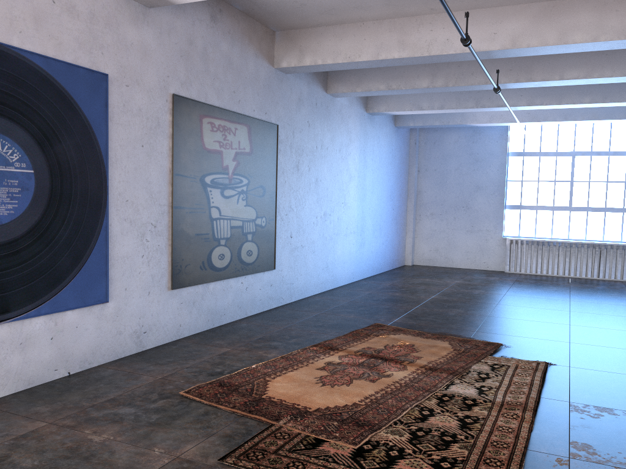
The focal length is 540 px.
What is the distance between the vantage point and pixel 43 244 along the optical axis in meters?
4.45

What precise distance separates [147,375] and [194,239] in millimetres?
1874

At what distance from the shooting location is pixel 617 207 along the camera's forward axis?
41.7 ft

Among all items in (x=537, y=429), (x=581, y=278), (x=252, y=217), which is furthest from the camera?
(x=581, y=278)

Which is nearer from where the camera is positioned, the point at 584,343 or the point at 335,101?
the point at 584,343

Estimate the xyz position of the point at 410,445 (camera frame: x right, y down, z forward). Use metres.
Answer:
(0.49, 1.30, 3.52)

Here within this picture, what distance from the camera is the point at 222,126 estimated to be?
6600 millimetres

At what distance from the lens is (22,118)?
422 cm

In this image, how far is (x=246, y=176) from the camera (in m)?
7.16

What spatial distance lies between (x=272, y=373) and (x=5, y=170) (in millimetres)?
2718

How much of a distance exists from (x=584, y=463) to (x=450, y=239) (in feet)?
36.1

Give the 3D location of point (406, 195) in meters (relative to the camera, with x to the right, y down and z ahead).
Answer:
(1.86, -1.35, 14.25)

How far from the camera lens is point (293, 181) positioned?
27.5 feet

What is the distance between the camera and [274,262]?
7968 mm

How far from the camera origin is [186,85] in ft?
19.6

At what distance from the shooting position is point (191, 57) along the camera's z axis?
19.7 ft

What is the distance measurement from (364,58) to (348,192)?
3649 millimetres

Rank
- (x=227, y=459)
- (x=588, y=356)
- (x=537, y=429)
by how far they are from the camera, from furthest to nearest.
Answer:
(x=588, y=356) > (x=537, y=429) > (x=227, y=459)

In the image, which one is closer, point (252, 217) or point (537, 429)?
point (537, 429)

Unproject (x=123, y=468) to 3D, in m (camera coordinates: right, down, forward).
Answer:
(-1.24, 1.29, 3.16)

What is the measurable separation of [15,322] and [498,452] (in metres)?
3.73

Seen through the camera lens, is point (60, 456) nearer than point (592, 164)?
Yes

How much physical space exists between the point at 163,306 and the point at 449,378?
3.09m
